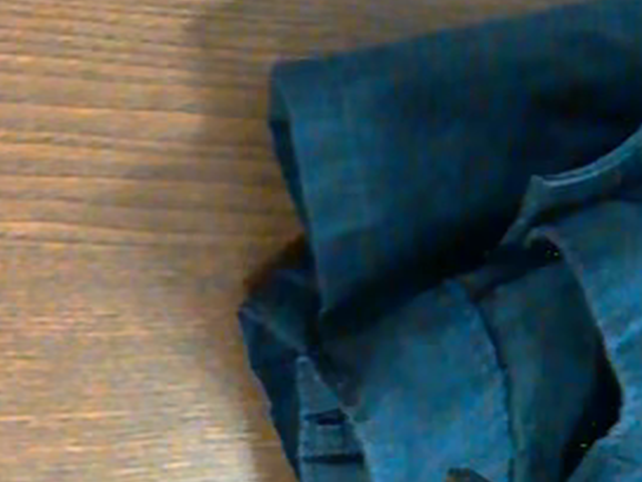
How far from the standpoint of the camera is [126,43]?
0.195m

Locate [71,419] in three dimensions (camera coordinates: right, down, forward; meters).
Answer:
(-0.065, 0.047, 0.194)

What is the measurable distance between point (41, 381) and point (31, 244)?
36mm

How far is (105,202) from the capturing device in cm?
19.5

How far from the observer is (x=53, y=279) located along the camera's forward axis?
0.190 m

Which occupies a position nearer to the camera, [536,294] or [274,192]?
[536,294]

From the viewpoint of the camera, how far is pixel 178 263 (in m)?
0.204

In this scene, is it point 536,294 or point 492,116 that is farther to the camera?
point 492,116

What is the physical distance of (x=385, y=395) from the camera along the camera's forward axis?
0.172 m

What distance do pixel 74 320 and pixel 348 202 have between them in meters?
0.076

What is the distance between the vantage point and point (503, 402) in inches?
7.26

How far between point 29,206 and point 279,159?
67 mm

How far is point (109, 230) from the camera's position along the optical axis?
196 mm

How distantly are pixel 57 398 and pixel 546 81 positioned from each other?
0.152 metres

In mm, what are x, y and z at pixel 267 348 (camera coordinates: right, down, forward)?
(-15, 29, 207)

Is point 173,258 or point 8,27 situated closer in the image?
point 8,27

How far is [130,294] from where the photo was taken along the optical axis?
0.199 metres

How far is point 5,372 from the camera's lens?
186 millimetres

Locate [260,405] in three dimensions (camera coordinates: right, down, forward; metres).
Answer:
(-0.017, 0.046, 0.216)

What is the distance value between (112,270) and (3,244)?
29 mm

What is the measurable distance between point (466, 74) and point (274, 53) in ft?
0.165
